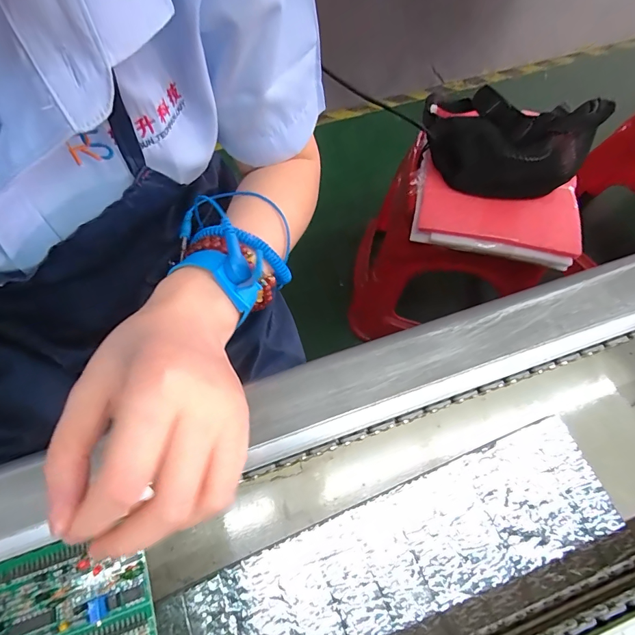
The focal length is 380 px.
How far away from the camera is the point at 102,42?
14.9 centimetres

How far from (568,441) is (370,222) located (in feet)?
2.70

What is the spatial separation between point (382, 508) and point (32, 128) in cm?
31.8

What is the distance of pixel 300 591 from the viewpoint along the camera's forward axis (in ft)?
0.91

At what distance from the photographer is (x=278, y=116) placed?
0.905ft

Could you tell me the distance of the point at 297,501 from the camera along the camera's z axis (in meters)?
0.31

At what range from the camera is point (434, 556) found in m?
0.29

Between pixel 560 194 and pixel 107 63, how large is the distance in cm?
69.5

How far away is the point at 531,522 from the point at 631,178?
0.97 meters

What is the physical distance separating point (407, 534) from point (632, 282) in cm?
23.9

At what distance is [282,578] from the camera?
0.28 m

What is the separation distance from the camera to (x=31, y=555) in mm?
205

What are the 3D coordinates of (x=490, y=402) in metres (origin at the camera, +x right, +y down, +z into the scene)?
(0.157, 0.076, 0.347)

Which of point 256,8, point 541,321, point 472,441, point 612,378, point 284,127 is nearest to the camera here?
point 256,8

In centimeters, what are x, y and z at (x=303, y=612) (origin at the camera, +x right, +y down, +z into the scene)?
(-1.0, 21.0, 27.3)

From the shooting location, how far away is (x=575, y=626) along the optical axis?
7.77 inches

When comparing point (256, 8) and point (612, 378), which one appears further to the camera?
point (612, 378)

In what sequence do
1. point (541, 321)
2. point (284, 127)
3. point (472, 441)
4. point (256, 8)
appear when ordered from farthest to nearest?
point (472, 441) → point (284, 127) → point (541, 321) → point (256, 8)

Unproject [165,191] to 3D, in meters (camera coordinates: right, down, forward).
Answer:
(-0.107, -0.089, 0.270)

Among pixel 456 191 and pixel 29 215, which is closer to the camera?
pixel 29 215

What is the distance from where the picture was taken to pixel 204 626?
0.27 meters

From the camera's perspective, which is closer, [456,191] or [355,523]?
[355,523]

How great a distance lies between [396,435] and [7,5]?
13.34 inches
